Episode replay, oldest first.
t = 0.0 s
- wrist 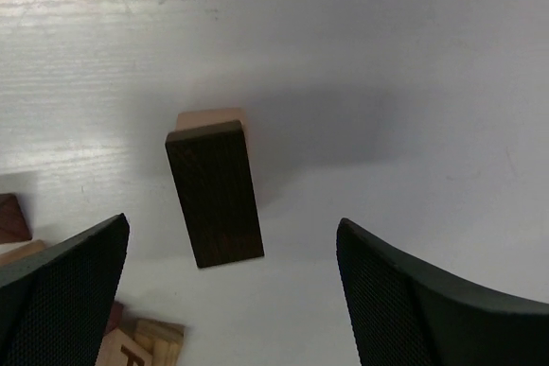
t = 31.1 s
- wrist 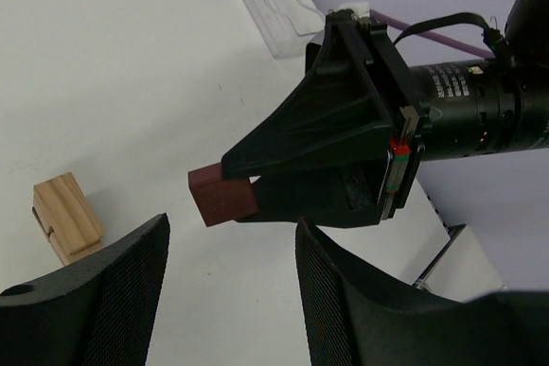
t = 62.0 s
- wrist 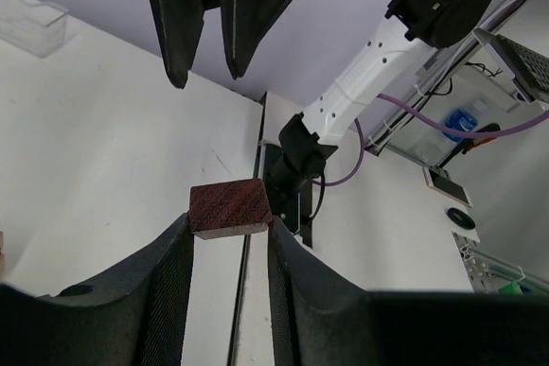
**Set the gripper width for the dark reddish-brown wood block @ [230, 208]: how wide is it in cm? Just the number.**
3.0

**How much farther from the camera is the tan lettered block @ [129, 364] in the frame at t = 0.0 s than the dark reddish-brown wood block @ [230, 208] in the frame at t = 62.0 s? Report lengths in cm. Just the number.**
6.0

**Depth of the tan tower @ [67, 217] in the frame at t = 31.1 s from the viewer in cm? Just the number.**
28.6

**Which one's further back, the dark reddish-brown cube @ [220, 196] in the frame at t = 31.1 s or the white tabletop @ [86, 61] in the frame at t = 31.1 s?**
white tabletop

